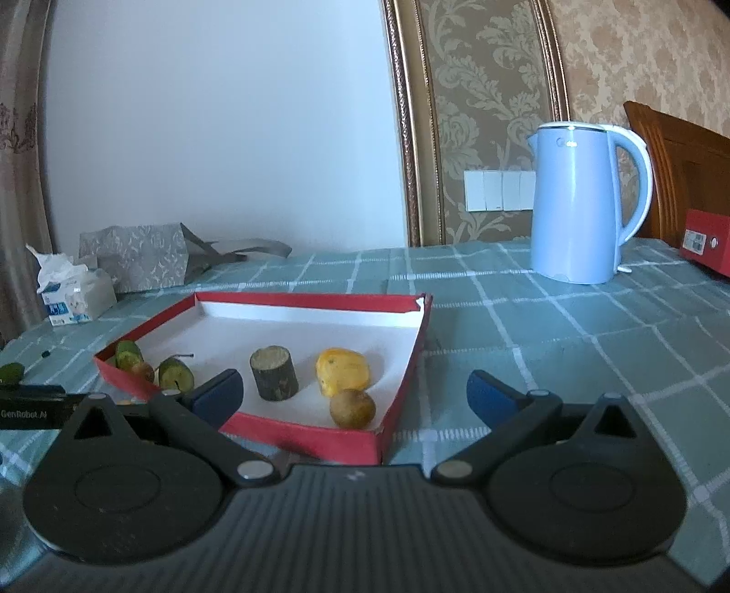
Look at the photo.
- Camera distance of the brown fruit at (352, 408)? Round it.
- The camera sees the brown fruit at (352, 408) at a depth of 22 cm.
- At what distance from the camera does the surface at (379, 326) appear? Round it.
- From where the picture was taken, the surface at (379, 326) is about 36 cm away.
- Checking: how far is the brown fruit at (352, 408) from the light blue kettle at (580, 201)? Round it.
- Measured point to point, the brown fruit at (352, 408) and the light blue kettle at (580, 201) are 42 cm apart.
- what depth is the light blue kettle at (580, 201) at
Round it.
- From the lens, the light blue kettle at (580, 201) is about 39 cm away.
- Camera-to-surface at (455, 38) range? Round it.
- In camera coordinates, the surface at (455, 38) has a depth of 57 cm.
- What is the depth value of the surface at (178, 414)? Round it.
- From the viewpoint of this photo, the surface at (178, 414) is 7 cm away.
